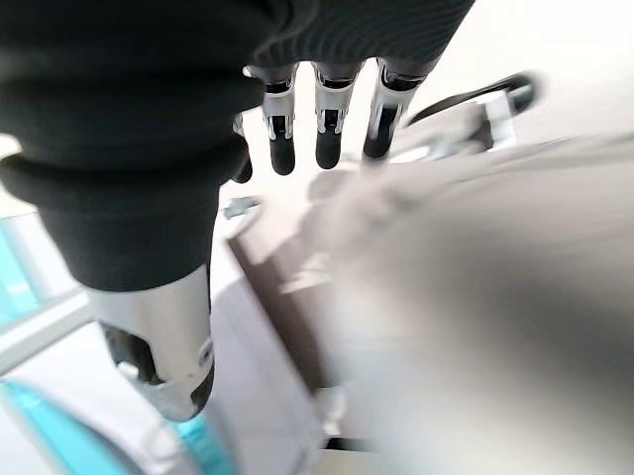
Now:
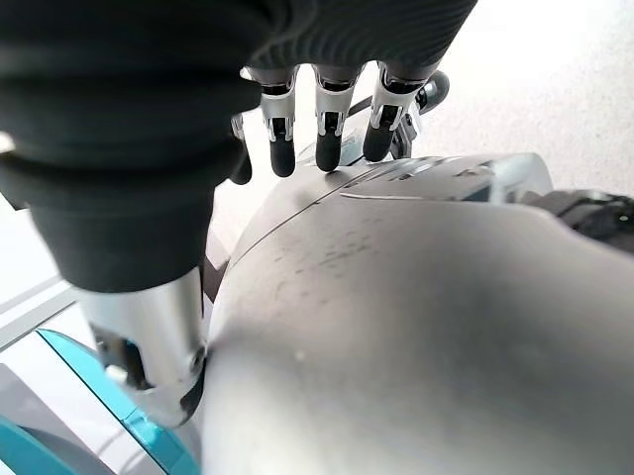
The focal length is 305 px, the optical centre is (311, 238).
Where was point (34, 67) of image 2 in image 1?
on the gripper
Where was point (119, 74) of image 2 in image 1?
on the gripper
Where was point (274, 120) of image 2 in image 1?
on the gripper
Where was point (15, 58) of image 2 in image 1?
on the gripper
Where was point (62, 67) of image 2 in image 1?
on the gripper
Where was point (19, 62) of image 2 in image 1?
on the gripper
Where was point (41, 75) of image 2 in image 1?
on the gripper
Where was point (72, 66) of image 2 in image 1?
on the gripper
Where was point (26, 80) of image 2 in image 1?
on the gripper
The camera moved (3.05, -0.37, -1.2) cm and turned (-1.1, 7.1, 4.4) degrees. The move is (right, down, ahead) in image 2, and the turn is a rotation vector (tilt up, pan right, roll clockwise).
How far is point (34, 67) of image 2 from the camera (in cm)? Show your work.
Match in image 1: it moves with the camera, so can't triangulate
Depth ≈ 4.0 cm
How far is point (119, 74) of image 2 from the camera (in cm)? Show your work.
Match in image 1: it moves with the camera, so can't triangulate
Depth ≈ 4.2 cm
